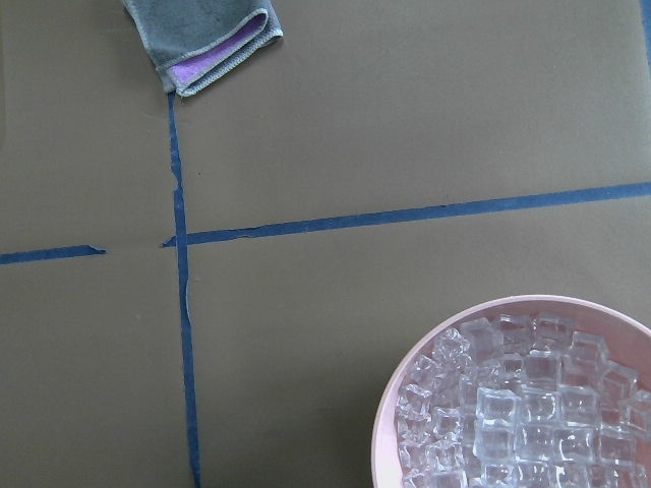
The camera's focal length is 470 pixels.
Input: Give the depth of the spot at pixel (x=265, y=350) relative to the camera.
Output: The depth is 40.4 cm.
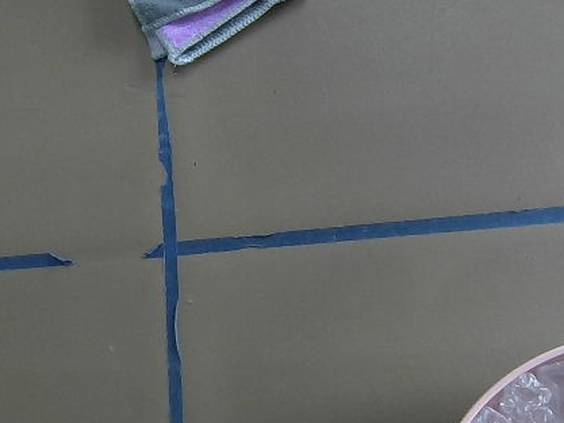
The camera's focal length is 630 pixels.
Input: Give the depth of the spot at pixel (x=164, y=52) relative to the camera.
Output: The depth is 45.0 cm.
